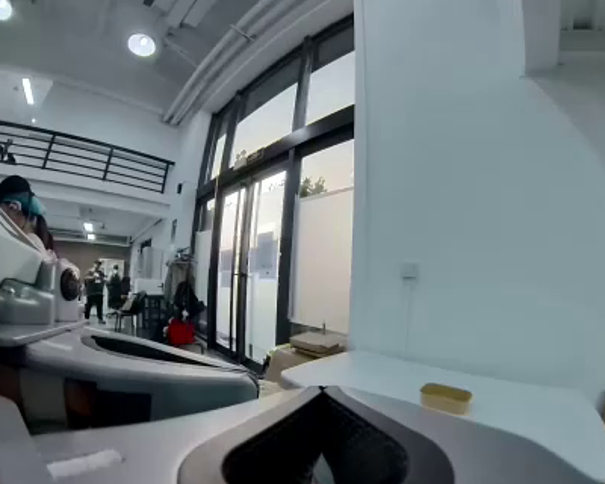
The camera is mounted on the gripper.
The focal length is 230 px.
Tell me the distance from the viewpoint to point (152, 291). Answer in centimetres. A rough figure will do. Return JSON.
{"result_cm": 393}
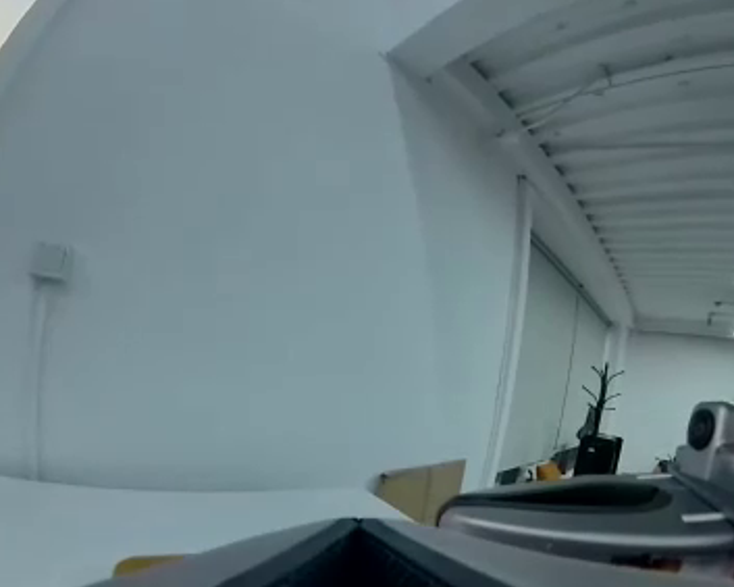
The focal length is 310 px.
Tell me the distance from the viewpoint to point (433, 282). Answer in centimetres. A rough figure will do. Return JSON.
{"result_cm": 124}
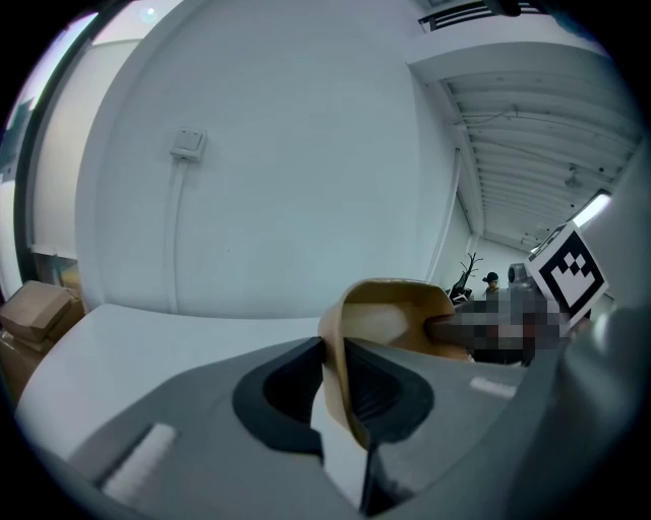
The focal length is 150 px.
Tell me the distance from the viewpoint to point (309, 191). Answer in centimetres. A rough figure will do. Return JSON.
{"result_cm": 50}
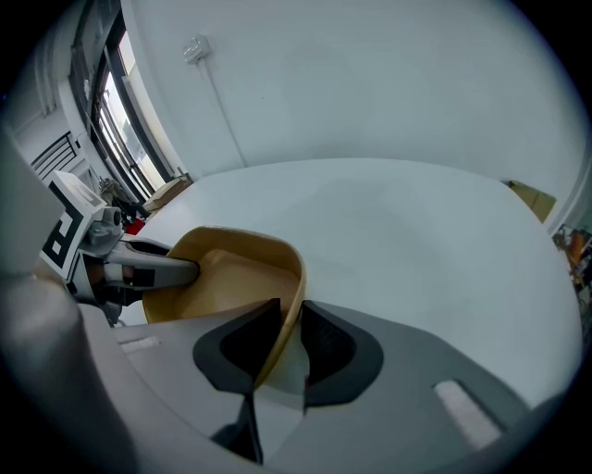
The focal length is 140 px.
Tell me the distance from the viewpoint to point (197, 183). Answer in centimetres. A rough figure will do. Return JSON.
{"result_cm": 55}
